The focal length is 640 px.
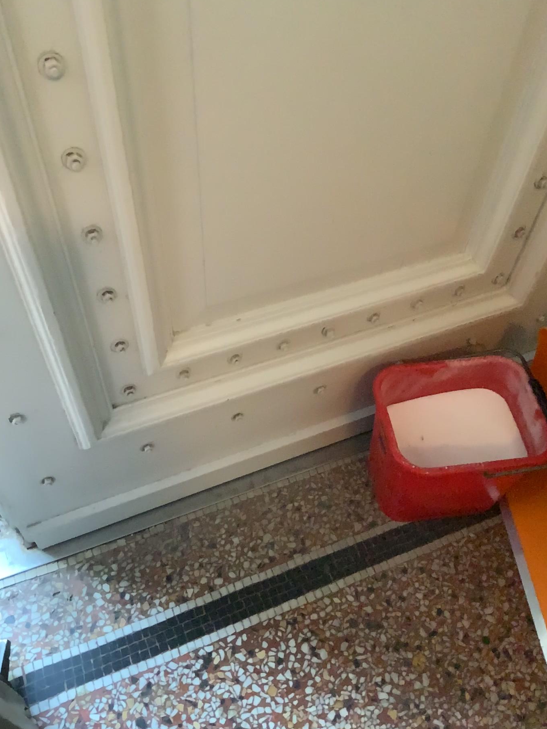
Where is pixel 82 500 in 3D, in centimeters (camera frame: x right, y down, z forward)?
(-36, 26, 121)

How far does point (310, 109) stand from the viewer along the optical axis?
2.53 ft

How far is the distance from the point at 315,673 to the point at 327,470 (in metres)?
0.40

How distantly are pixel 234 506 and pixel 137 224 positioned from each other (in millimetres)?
722

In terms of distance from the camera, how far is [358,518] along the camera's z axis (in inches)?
51.9

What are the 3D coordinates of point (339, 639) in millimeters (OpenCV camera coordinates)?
(121, 499, 1171)

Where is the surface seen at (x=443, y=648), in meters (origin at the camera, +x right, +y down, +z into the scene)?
(0.31, 0.51, 1.17)

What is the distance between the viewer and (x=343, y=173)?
0.87 m

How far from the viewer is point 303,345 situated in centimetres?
114

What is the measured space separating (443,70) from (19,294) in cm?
59

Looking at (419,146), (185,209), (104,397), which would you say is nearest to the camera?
(185,209)

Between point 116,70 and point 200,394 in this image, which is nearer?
point 116,70

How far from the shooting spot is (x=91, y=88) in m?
0.63

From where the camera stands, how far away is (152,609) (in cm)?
119

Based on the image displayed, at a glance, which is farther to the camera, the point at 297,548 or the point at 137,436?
the point at 297,548

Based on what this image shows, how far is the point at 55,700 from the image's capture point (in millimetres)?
1103

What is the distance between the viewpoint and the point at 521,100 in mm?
902

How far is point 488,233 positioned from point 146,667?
0.95 meters

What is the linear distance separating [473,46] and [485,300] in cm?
54

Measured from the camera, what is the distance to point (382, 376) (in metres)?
1.24

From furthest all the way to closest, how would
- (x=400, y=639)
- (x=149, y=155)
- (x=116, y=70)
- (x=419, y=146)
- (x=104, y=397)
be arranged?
(x=400, y=639)
(x=104, y=397)
(x=419, y=146)
(x=149, y=155)
(x=116, y=70)

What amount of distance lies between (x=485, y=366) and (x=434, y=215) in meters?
0.39
